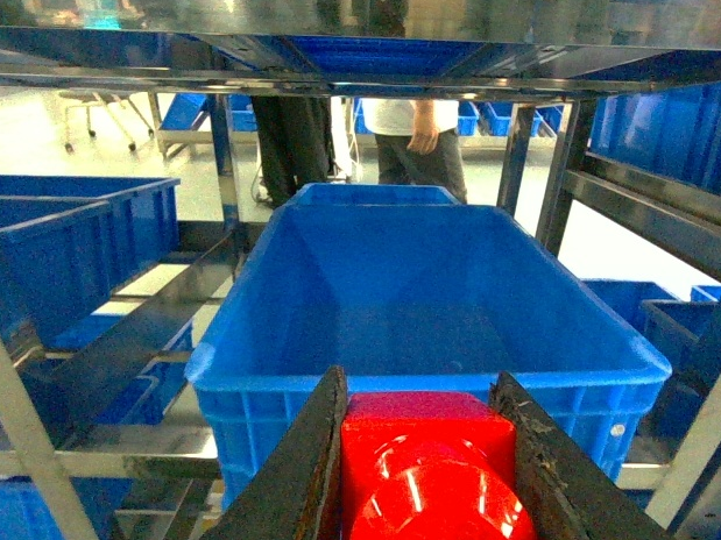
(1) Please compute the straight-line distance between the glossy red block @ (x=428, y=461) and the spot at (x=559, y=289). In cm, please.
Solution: About 43.0 centimetres apart.
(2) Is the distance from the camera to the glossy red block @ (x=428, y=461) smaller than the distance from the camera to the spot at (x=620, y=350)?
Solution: Yes
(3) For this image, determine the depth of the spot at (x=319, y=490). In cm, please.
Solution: The camera is 6.7 centimetres from the spot at (x=319, y=490).
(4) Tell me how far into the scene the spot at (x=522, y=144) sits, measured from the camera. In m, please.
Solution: That's 1.061 metres.
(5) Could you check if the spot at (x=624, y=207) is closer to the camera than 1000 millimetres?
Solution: Yes
